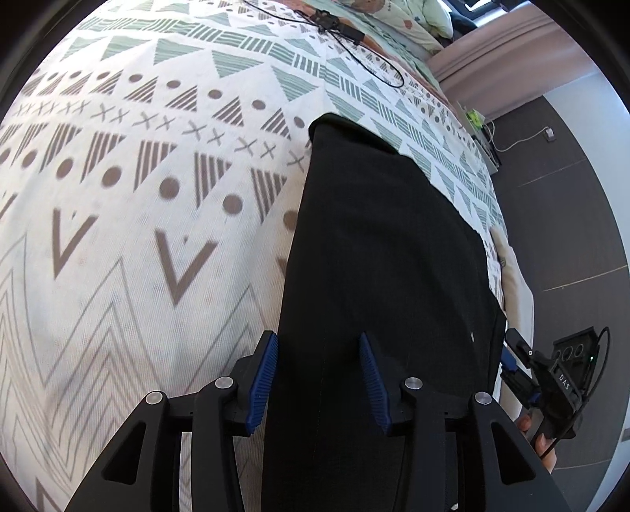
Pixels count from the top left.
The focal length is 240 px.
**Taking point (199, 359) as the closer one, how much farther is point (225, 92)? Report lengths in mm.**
52 mm.

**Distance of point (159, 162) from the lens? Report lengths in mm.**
123 mm.

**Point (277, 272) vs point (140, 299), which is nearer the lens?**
Point (140, 299).

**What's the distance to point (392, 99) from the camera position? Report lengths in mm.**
375 mm.

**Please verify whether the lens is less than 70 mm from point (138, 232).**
No.

